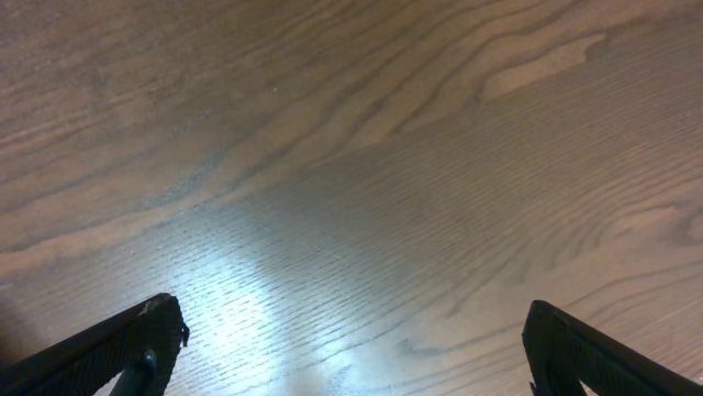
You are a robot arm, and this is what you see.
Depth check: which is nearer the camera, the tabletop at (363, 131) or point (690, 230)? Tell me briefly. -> That would be the tabletop at (363, 131).
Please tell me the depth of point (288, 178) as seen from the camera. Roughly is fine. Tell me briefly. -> Roughly 26 centimetres.
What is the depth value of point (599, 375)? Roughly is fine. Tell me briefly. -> That's 7 centimetres.
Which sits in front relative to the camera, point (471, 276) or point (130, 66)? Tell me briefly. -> Should be point (130, 66).
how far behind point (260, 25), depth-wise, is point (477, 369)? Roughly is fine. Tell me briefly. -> Depth difference is 12 centimetres.
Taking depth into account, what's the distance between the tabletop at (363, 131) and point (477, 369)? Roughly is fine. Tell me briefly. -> That's roughly 26 centimetres.
